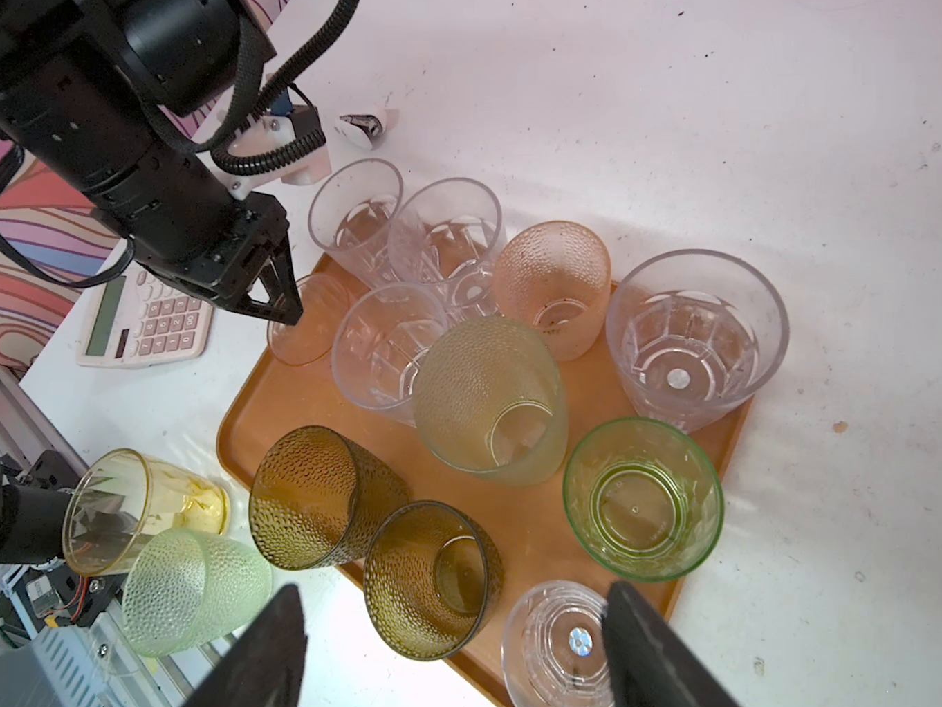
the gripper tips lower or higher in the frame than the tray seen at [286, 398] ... lower
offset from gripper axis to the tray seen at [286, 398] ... left: 0.141 m and down: 0.148 m
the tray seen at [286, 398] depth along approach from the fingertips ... 0.300 m
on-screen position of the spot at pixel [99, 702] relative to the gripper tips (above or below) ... below
